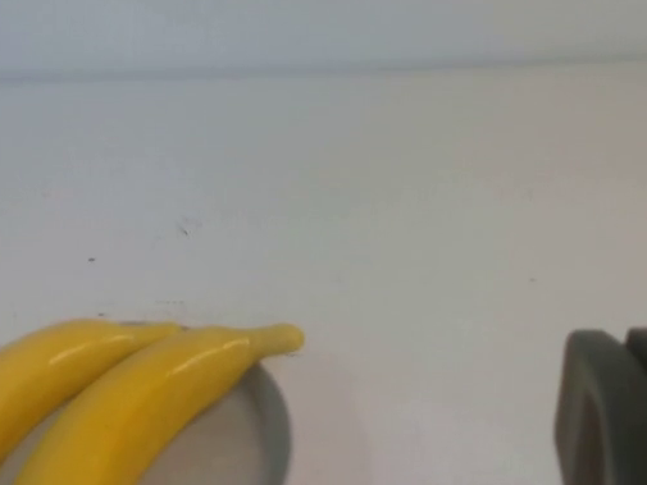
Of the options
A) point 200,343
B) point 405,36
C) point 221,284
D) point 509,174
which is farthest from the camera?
point 405,36

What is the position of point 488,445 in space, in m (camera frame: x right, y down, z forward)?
(0.068, 0.084, 0.319)

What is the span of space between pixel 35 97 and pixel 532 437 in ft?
1.676

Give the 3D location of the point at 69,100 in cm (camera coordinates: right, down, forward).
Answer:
(-21.4, -12.0, 65.0)

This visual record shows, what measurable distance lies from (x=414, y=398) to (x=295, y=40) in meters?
0.377

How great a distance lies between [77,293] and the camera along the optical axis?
415 mm

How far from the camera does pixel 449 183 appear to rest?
510mm

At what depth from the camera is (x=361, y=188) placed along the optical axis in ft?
1.663

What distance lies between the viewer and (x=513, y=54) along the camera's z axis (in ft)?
2.157

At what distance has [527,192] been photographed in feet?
1.632

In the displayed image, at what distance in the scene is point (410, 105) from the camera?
62.4 centimetres

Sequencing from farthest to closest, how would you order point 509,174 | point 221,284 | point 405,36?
1. point 405,36
2. point 509,174
3. point 221,284

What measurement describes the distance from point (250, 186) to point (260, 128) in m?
0.093

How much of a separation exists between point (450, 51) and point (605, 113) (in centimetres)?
13.6

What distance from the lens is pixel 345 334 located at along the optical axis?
1.248ft

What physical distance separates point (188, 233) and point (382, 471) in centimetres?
21.0

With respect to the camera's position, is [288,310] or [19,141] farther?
[19,141]

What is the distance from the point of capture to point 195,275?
42.6cm

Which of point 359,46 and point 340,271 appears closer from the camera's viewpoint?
point 340,271

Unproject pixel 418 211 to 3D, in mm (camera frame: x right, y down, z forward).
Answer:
(59, -19, 480)

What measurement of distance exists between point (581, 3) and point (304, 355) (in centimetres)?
42.7

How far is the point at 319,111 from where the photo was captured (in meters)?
0.615

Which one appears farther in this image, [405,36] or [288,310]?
[405,36]
